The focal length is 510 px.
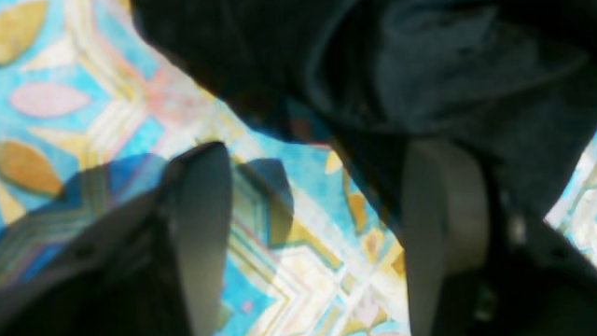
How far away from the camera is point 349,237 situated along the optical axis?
0.591 ft

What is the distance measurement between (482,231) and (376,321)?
120 millimetres

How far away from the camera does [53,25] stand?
127 millimetres

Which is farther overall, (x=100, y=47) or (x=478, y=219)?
(x=100, y=47)

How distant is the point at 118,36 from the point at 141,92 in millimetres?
15

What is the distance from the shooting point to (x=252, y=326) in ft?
0.540

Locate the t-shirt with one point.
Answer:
[427, 5]

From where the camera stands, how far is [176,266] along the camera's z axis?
0.083 meters

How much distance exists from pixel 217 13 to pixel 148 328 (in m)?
0.081

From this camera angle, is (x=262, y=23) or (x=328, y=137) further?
(x=328, y=137)

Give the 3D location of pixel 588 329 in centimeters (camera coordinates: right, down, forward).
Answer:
(3.9, 2.2, 6.4)

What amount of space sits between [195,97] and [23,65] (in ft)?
0.138

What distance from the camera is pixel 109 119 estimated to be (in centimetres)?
13.6

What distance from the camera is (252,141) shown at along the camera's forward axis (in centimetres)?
15.8

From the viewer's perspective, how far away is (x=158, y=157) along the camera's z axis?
0.473ft

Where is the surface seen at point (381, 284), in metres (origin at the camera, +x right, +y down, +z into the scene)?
(0.032, 0.045, 0.190)

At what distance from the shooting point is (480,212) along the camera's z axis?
0.082m
